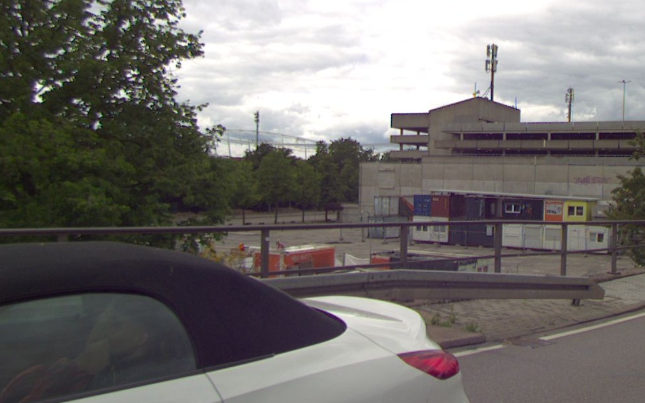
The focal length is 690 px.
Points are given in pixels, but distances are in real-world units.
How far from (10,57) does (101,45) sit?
344cm

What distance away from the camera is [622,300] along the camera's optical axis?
395 inches

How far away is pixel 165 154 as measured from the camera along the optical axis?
58.4 ft

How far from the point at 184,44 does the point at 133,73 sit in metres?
1.62

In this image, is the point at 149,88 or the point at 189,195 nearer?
the point at 189,195

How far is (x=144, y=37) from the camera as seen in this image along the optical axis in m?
19.2

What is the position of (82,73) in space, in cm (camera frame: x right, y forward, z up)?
(-536, 1661, 282)

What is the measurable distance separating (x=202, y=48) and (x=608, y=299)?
12.5m

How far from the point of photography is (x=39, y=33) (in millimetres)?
16799

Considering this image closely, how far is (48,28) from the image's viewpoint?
57.7 feet

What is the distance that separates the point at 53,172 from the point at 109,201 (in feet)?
7.55

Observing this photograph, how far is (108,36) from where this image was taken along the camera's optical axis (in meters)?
19.3

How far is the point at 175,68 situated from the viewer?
67.9 feet

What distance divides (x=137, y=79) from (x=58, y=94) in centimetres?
240

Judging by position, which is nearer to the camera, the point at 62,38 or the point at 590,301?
the point at 590,301

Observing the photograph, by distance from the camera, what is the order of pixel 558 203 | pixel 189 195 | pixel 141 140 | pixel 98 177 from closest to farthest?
1. pixel 98 177
2. pixel 189 195
3. pixel 141 140
4. pixel 558 203

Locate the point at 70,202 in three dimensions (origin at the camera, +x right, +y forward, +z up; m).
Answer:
(-5.07, 14.96, -0.02)

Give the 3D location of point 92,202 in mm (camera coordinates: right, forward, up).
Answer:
(-4503, 14540, -14)

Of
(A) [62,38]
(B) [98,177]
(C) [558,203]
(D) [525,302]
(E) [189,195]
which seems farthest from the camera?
(C) [558,203]

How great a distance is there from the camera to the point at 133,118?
1891cm

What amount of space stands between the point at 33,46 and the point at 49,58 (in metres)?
0.55

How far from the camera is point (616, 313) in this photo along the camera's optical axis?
9.20 m
